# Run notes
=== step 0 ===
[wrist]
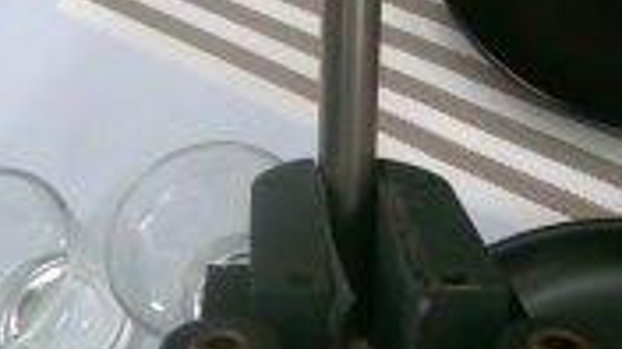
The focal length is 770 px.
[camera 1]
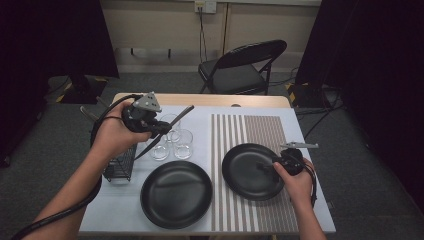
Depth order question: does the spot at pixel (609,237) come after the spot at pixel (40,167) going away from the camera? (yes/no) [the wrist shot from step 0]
No.

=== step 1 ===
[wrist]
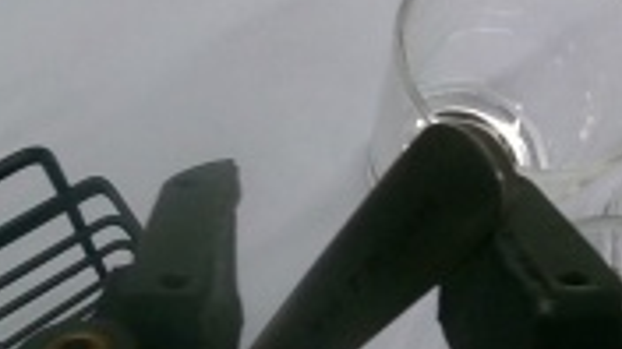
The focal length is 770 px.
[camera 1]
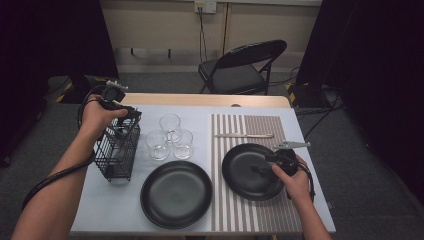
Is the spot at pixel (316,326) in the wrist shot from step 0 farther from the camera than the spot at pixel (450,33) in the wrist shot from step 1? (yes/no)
No.

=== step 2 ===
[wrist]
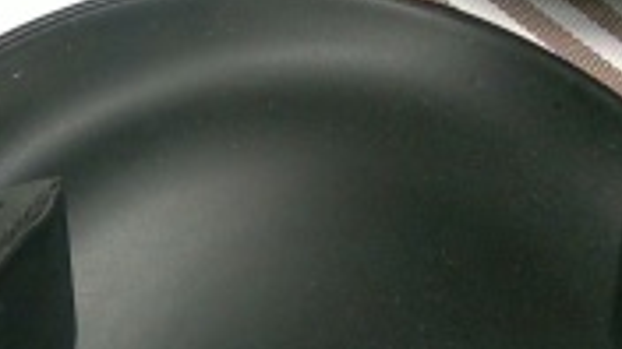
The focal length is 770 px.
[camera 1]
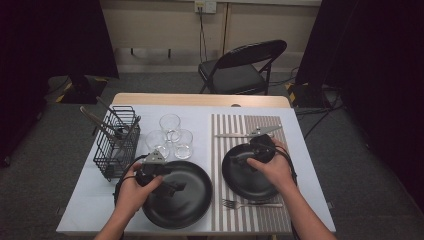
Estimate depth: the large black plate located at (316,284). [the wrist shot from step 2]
6.4 inches.

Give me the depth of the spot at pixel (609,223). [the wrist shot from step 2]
7.0 inches.

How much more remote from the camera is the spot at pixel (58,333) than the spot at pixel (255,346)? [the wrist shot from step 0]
10.0 inches.

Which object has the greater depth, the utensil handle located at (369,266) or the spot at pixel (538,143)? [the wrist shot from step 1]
The spot at pixel (538,143).

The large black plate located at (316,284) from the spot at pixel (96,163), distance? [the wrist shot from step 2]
2.1 inches.

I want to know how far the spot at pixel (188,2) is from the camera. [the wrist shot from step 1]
11.9 inches.

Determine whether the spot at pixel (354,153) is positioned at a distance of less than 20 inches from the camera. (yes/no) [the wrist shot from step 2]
Yes.

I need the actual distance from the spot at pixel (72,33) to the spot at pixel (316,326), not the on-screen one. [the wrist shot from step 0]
14.3 inches.

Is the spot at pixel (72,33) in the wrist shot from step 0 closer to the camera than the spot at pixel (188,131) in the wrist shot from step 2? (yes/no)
No.

